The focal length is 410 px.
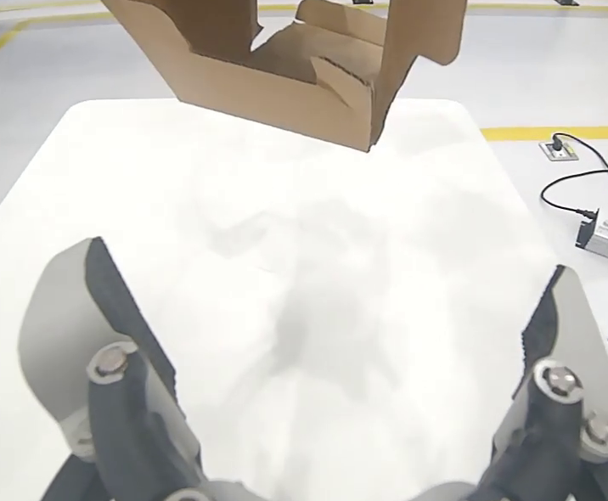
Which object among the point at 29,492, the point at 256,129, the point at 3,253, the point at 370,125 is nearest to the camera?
the point at 370,125

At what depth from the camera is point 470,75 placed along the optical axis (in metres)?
1.99

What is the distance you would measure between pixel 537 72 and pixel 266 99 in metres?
2.39

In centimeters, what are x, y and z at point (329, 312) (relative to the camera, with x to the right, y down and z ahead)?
(2.3, 5.5, 35.8)

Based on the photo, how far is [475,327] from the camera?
34.3 cm

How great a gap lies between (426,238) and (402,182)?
3.72 inches

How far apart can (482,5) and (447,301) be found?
314.2 centimetres

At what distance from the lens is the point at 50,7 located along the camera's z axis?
2831mm

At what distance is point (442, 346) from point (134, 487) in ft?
1.00

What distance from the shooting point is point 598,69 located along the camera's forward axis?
198.3 cm

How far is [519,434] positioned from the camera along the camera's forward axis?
71 millimetres

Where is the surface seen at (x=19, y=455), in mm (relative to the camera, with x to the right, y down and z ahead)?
(-196, 141, 285)

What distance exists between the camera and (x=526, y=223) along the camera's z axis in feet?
1.42

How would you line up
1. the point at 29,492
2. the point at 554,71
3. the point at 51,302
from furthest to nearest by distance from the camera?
the point at 554,71, the point at 29,492, the point at 51,302

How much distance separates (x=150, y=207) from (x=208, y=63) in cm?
35.9

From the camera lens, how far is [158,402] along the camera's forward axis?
82mm

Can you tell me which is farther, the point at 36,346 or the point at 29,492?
the point at 29,492

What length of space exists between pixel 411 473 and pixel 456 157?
396mm

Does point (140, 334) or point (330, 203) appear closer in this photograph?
point (140, 334)

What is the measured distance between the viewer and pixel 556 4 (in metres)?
2.68

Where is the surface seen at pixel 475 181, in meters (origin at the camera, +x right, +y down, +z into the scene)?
(0.213, -0.086, 0.485)

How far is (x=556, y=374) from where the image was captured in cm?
7.7

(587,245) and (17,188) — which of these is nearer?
(17,188)
